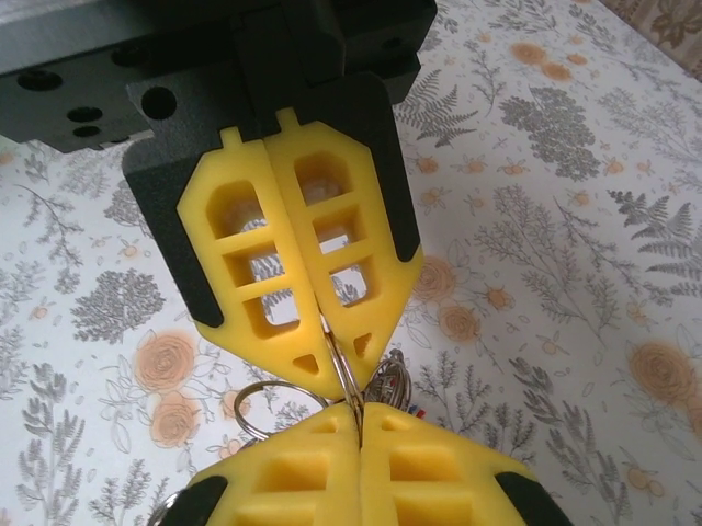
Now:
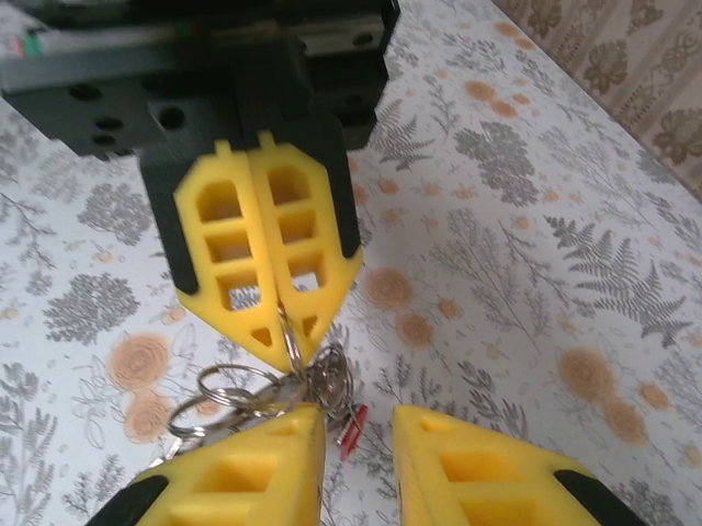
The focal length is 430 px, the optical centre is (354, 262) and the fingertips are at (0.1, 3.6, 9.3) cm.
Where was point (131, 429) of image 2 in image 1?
[156, 432]
